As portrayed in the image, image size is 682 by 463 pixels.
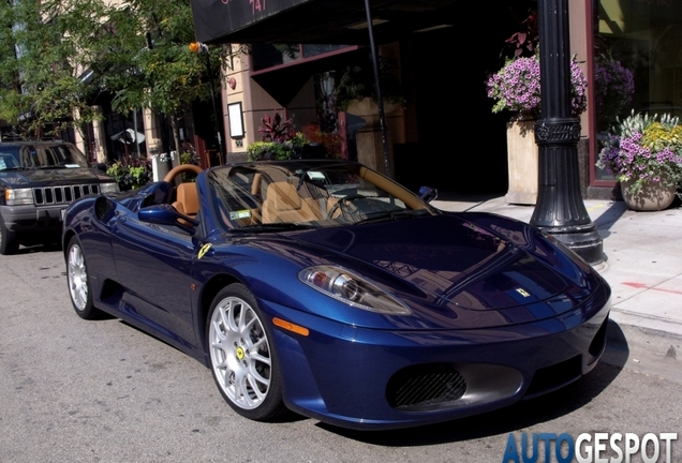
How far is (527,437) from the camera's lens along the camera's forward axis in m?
3.29

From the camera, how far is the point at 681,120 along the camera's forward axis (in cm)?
922

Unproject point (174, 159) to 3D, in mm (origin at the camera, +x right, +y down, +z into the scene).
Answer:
(-4381, -1902, 18250)

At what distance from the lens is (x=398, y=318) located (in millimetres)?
3061

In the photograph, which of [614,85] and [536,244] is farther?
[614,85]

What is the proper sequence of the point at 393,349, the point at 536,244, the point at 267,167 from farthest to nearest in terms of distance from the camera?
the point at 267,167 → the point at 536,244 → the point at 393,349

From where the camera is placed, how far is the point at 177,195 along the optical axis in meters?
5.48

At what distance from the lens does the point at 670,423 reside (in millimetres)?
3441

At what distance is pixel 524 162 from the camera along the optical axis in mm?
9875

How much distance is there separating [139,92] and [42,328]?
790 cm

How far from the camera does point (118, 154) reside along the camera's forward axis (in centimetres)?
2639

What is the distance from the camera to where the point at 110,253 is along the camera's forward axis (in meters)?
5.19

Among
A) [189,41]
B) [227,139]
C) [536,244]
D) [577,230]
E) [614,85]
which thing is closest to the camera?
[536,244]

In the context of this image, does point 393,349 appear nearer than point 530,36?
Yes

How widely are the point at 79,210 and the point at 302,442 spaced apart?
3.51 metres

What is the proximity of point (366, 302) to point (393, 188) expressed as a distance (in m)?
1.87

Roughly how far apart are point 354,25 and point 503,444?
9.11m

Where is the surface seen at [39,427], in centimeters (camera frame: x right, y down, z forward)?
(-164, 106, 378)

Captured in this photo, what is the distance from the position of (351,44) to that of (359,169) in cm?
824

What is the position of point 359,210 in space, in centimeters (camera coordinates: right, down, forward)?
(12, -13, 445)

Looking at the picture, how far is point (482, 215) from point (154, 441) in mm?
2433

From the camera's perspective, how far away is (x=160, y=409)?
12.8 ft

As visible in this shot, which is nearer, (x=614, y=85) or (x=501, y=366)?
(x=501, y=366)
